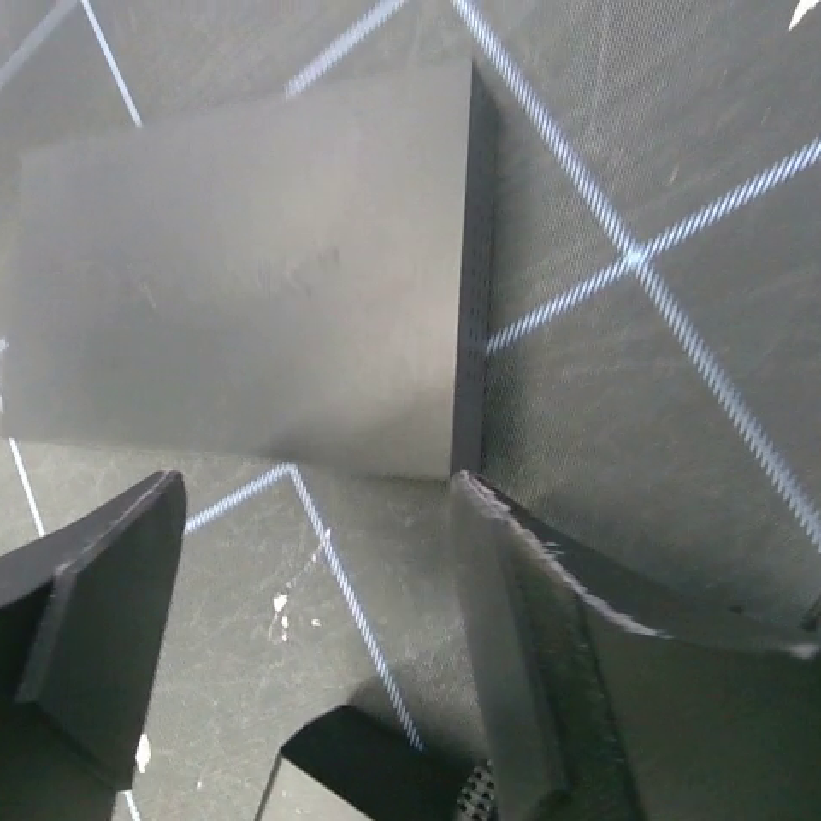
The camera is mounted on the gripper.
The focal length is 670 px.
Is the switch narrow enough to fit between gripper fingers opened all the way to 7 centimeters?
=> no
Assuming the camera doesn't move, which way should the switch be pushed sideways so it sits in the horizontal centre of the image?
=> right
